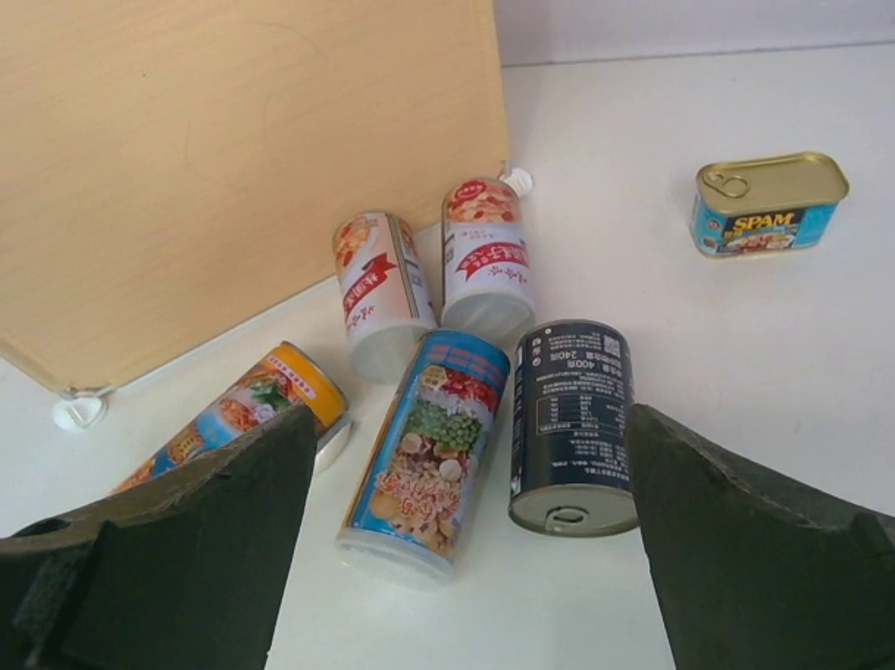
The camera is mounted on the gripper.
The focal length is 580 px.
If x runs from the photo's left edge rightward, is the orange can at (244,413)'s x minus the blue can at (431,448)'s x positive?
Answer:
No
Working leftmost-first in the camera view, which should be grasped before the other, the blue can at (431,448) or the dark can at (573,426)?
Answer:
The blue can
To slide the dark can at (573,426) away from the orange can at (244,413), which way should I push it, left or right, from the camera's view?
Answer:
Right
